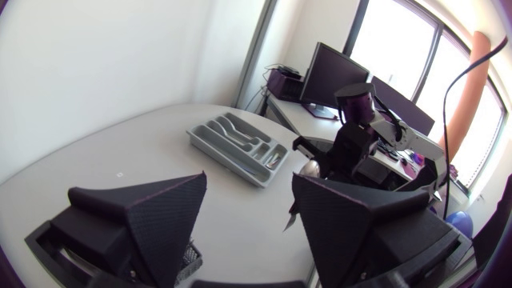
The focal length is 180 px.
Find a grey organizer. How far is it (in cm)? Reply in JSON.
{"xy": [221, 141], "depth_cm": 69.5}
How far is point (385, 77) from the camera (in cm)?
167.1
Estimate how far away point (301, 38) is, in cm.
194.7
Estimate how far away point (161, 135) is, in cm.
67.0
